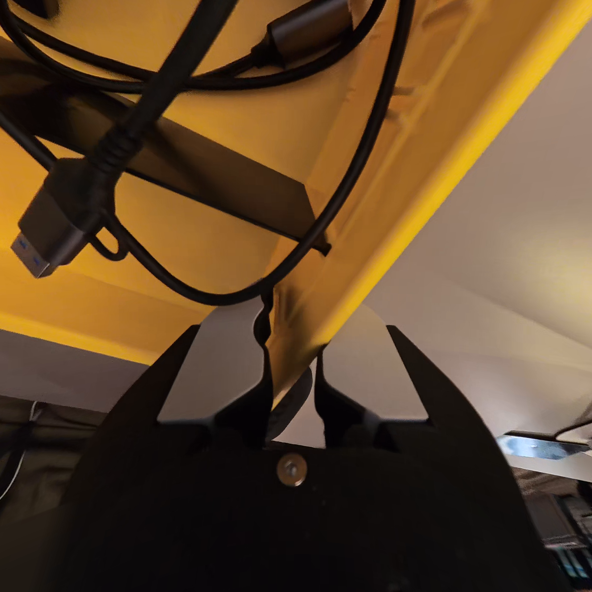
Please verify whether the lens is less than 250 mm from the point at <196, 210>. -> yes
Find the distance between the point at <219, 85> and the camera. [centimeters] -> 11 cm
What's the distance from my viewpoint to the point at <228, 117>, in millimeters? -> 127 mm
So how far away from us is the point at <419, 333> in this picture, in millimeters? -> 230 mm
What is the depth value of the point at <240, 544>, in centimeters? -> 4 cm
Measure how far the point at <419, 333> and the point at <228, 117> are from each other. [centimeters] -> 22 cm
